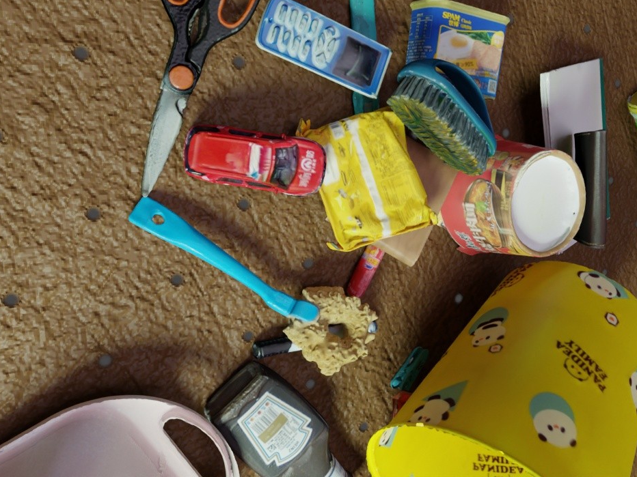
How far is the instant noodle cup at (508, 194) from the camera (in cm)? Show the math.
Edges: (442, 205), (585, 204)
Real span parallel to the image plane ≈ 15.3 cm
Span in the image = √((585 − 442)² + (205 − 204)²) = 143 px
Focal length ≈ 630 px
Distance from the camera = focal length × real span ÷ span in the image = 630 × 15.3 ÷ 143 = 67.4 cm
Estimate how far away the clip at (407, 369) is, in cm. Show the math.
Edges: (421, 347), (398, 390)
Real span parallel to the image plane ≈ 5.4 cm
Span in the image = √((421 − 398)² + (390 − 347)²) = 49 px
Distance from the camera = focal length × real span ÷ span in the image = 630 × 5.4 ÷ 49 = 69.4 cm
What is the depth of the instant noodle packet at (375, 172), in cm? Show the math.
Edges: (352, 115), (386, 239)
Real span parallel to the image plane ≈ 11.9 cm
Span in the image = √((386 − 352)² + (239 − 115)²) = 129 px
Distance from the camera = focal length × real span ÷ span in the image = 630 × 11.9 ÷ 129 = 58.1 cm
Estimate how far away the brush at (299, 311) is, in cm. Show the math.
Edges: (146, 197), (354, 361)
Real span parallel to the image plane ≈ 23.8 cm
Span in the image = √((354 − 146)² + (361 − 197)²) = 265 px
Distance from the camera = focal length × real span ÷ span in the image = 630 × 23.8 ÷ 265 = 56.6 cm
